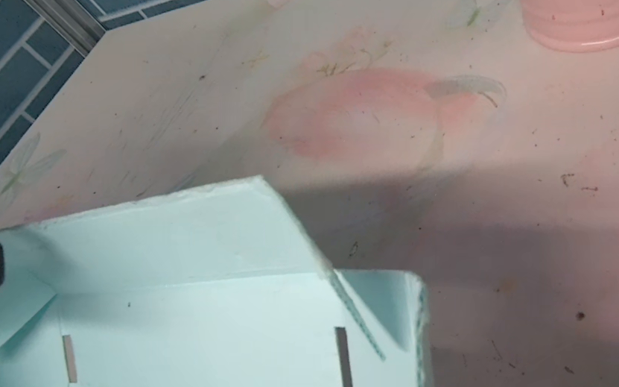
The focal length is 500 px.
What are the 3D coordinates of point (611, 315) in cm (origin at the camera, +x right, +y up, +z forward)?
(11.1, -4.2, 16.5)

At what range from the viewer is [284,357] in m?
0.171

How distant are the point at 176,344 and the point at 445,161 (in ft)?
0.498

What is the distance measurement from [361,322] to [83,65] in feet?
2.116

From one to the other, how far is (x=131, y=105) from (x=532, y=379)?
1.533 feet

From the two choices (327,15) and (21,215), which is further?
(21,215)

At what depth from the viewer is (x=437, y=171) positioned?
0.258m

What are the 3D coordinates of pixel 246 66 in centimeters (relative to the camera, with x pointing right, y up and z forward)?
(-4.6, 9.8, 45.7)

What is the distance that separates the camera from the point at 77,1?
746 mm

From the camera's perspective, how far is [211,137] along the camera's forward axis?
41.8 centimetres

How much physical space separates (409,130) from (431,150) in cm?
2.6

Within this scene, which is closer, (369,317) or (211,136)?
(369,317)

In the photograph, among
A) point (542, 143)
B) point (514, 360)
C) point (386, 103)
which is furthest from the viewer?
point (386, 103)

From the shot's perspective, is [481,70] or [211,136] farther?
[211,136]

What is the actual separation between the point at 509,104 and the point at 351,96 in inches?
4.64

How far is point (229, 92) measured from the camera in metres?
0.448

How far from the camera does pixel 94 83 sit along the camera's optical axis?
0.643m

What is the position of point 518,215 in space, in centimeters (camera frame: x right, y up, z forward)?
(9.5, -0.9, 21.4)

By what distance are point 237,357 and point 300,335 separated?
0.027m

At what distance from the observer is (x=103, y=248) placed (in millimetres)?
195

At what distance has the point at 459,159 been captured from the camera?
0.836ft

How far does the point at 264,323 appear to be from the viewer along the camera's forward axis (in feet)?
0.572

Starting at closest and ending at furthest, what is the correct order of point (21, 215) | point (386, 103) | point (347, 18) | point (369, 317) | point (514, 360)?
point (369, 317) < point (514, 360) < point (386, 103) < point (347, 18) < point (21, 215)
